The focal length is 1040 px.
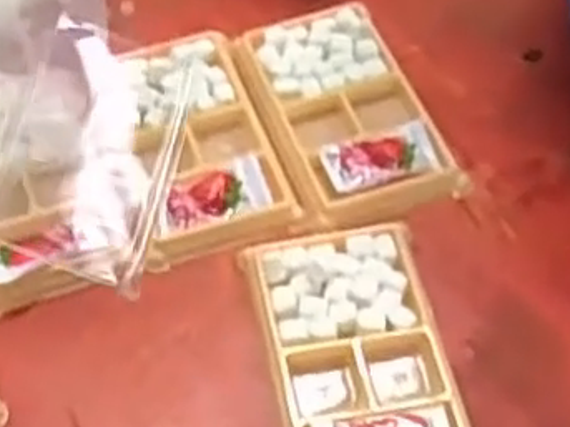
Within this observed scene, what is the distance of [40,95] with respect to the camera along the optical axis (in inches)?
20.93

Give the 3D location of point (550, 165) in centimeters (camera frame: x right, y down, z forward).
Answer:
(13.0, -2.3, 52.8)

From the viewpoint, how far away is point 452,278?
0.485 m

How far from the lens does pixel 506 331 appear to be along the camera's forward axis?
1.526 feet

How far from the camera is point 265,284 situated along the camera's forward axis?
0.476 m

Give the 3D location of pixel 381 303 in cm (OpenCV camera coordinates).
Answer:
(4.2, 4.0, 46.8)

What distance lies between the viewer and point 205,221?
49.7 cm

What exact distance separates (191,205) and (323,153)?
7.0cm

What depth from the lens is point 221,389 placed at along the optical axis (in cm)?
45.5

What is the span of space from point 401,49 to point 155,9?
0.470 ft

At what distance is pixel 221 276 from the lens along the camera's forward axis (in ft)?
1.613

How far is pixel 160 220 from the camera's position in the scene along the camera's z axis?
49.7 centimetres

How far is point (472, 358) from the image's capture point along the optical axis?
460 mm

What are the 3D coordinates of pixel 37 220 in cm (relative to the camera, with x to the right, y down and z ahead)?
(-11.9, 0.3, 49.4)
